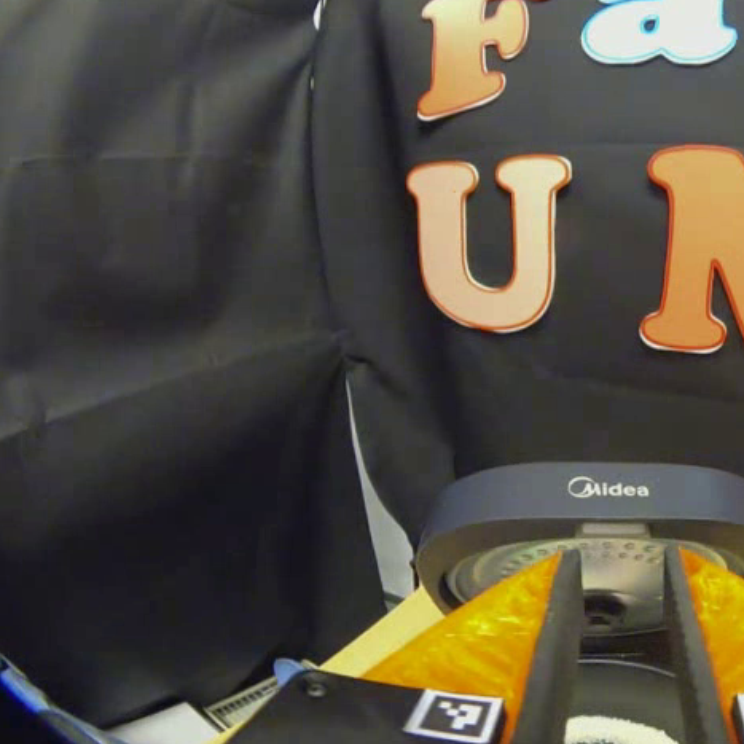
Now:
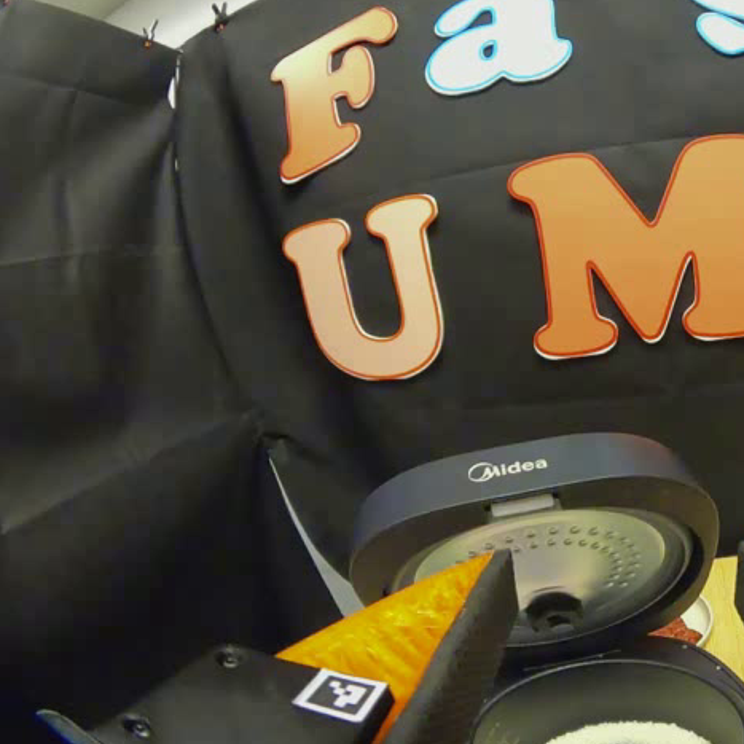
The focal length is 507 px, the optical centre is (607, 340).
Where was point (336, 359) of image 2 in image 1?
[438, 299]
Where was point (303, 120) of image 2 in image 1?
[448, 61]
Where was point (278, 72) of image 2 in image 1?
[429, 10]
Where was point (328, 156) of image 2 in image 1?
[469, 101]
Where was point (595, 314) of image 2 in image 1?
[707, 313]
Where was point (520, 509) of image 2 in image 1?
[611, 530]
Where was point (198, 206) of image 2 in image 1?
[325, 128]
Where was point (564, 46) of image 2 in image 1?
[729, 35]
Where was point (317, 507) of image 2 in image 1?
[381, 436]
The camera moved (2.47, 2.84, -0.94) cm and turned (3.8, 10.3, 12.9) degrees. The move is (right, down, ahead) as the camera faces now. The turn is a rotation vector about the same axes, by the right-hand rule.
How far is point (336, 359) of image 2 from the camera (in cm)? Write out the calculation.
Same point in image 1: (438, 299)
Lens distortion: too large to triangulate
Estimated depth ≈ 79.7 cm
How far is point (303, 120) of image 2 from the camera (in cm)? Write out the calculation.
Same point in image 1: (448, 61)
Lens distortion: too large to triangulate
Estimated depth ≈ 71.3 cm
